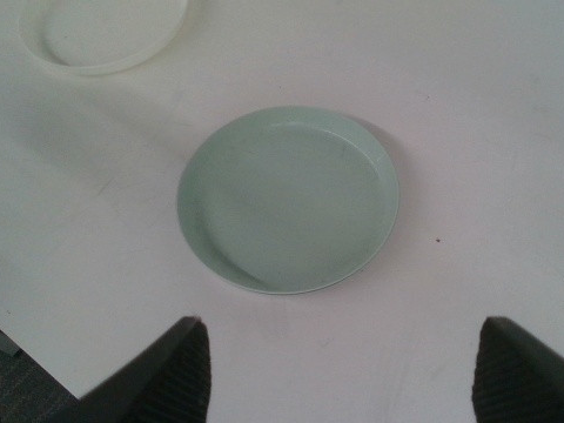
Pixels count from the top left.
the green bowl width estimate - 182 millimetres
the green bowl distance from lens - 450 millimetres
